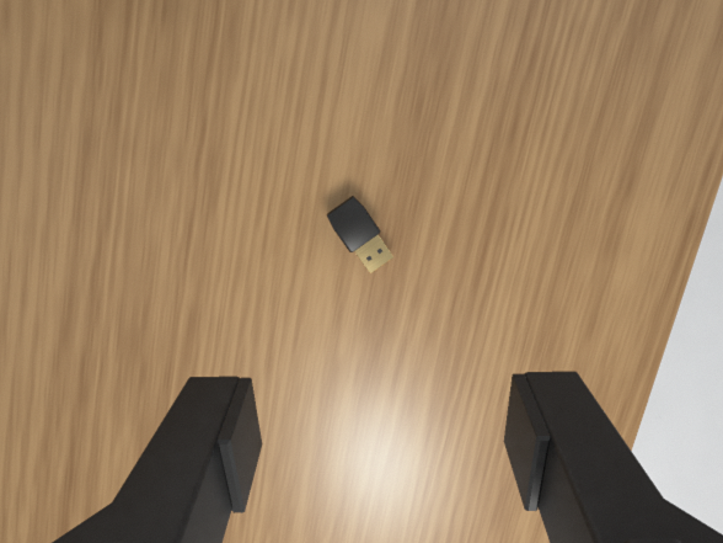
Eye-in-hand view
Give an estimate of the distance between the spot at pixel [458, 28] and the plug near [359, 233]. Report lengths in mm. Leave out the unit.
88
How far from the camera would you say the spot at pixel [475, 197] is? Report lengths in mm. Leave out the unit.
210
How far does the plug near [359, 233] lie from the point of view of this shot? Report lengths in mm. Leave out the unit.
201
which one is more distant the spot at pixel [715, 483] or the spot at pixel [536, 17]
spot at pixel [715, 483]
What's the distance from my viewpoint to the spot at pixel [391, 205]? Report lengths in mm. Leave out the unit.
207
